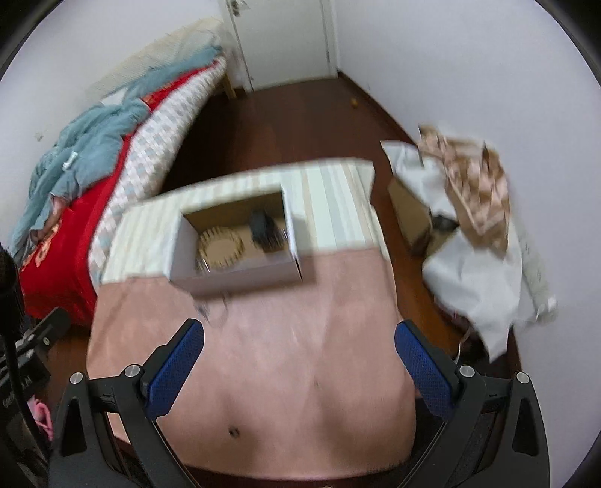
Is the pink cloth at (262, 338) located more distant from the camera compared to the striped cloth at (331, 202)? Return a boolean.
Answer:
False
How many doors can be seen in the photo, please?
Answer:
One
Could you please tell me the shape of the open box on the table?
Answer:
Rectangular
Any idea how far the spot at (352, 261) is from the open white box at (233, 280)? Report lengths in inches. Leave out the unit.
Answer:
6.6
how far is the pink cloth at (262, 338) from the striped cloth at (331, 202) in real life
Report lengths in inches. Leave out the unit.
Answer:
9.5
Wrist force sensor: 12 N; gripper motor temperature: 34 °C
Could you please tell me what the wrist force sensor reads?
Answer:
12 N
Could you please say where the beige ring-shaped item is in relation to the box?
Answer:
The beige ring-shaped item is in the open box.
